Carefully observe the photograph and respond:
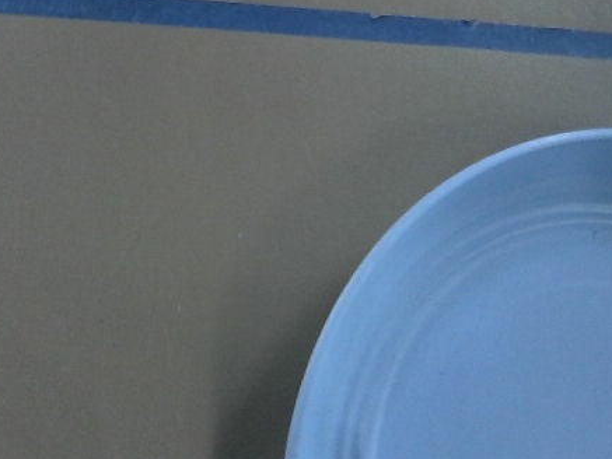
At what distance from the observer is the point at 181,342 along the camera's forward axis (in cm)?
18.0

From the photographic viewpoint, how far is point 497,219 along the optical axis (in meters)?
0.184

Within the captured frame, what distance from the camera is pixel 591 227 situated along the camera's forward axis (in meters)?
0.195

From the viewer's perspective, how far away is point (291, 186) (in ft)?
0.635

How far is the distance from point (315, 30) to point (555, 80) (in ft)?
0.265

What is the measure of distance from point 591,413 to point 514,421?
24 mm

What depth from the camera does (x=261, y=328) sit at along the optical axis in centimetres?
18.5

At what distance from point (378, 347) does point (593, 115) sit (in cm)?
11.0

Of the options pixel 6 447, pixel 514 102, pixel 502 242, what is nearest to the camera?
pixel 6 447

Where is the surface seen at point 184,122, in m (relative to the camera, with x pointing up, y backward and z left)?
(0.032, -0.190, 0.036)

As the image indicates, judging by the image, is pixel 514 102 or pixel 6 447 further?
pixel 514 102

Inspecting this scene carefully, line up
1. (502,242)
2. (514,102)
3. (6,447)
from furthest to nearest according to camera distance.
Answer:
1. (514,102)
2. (502,242)
3. (6,447)

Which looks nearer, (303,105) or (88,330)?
(88,330)

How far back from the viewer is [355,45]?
0.672 feet

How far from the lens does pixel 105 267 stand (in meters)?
0.180

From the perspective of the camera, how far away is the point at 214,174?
0.190m

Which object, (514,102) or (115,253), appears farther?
(514,102)

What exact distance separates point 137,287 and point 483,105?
0.121m

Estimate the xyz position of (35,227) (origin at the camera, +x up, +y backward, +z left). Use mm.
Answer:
(1, -178, 75)

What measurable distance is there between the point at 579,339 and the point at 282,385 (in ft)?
0.287

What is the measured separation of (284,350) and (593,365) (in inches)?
3.52

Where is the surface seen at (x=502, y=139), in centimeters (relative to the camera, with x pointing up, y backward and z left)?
(2.9, -20.9, -6.2)

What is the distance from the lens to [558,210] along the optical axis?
191 millimetres
